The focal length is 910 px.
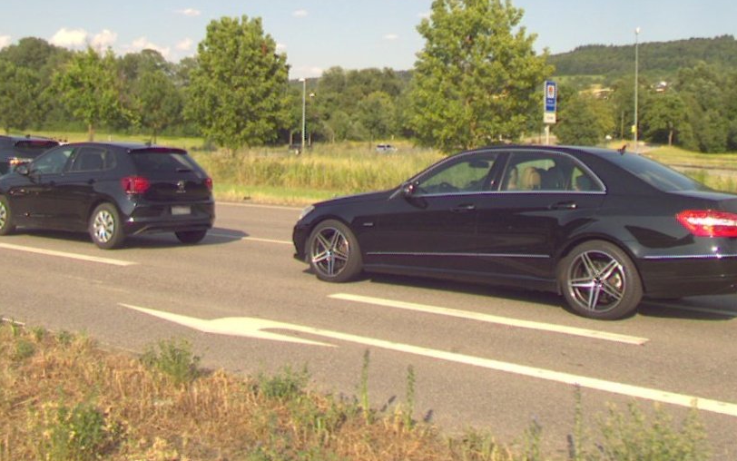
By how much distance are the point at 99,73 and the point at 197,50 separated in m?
21.8

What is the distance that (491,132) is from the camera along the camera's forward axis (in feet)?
124

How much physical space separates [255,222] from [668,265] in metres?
11.8

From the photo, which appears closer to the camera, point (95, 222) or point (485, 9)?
point (95, 222)

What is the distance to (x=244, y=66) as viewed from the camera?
46.3 metres

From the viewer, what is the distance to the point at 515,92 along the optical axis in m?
38.8

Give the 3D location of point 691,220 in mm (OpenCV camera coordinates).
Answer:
(2590, -96, 7586)

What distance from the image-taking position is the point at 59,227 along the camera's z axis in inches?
493

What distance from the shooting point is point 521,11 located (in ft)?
124

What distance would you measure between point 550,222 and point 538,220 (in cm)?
11

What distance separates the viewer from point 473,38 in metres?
37.4

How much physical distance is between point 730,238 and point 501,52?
99.1ft

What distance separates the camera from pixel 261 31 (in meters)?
48.0

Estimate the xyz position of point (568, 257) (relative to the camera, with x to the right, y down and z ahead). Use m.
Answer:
(1.66, 0.20, 7.86)

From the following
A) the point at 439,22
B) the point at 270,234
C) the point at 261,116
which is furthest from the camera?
the point at 261,116

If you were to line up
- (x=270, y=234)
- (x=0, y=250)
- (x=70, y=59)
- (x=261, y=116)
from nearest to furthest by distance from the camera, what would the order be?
(x=0, y=250)
(x=270, y=234)
(x=261, y=116)
(x=70, y=59)

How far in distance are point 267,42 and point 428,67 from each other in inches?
538

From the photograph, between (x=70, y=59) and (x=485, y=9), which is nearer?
(x=485, y=9)

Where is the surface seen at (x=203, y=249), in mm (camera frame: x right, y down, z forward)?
(-2344, 245, 12792)

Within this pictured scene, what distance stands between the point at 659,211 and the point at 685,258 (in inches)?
15.7

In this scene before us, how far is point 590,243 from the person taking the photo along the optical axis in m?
8.16

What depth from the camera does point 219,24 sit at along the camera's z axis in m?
47.7
